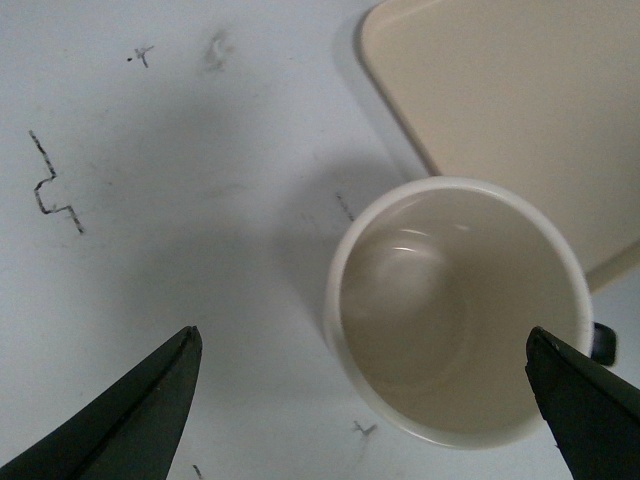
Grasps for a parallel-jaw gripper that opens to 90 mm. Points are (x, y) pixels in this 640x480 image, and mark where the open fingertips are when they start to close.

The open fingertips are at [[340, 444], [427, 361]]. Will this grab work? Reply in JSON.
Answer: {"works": true}

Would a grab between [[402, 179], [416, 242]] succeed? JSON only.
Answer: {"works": true}

